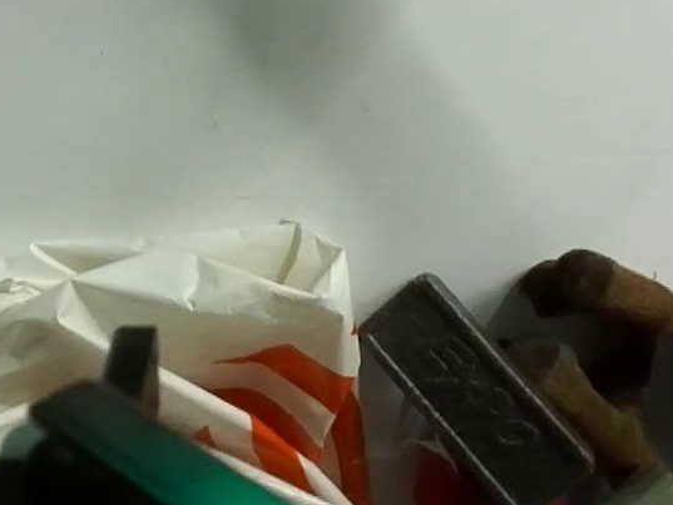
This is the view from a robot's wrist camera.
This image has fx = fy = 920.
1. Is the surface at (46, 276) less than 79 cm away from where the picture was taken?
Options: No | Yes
Yes
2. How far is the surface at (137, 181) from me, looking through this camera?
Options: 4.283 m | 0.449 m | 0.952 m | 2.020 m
0.449 m
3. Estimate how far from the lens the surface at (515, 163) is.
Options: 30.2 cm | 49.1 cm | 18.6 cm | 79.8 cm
49.1 cm
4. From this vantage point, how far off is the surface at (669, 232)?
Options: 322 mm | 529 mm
529 mm
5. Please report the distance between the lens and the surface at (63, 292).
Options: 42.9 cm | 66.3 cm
42.9 cm
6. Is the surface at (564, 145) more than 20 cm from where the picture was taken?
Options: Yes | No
Yes
